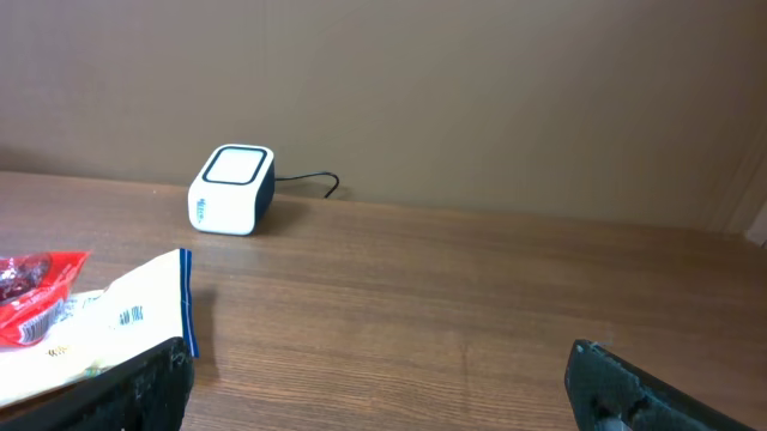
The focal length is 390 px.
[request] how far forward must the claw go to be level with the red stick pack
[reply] 0.191 metres
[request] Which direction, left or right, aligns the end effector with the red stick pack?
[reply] left
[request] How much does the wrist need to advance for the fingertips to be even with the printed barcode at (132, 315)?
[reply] 0.167 metres
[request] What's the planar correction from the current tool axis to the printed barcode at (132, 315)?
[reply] left: 0.194 metres; down: 0.125 metres
